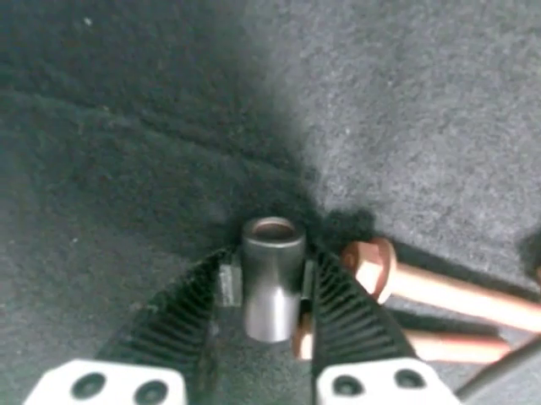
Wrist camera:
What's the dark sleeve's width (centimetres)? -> ~2.0 centimetres
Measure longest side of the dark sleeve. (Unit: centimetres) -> ~4.2 centimetres
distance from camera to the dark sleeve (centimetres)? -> ~11.9 centimetres
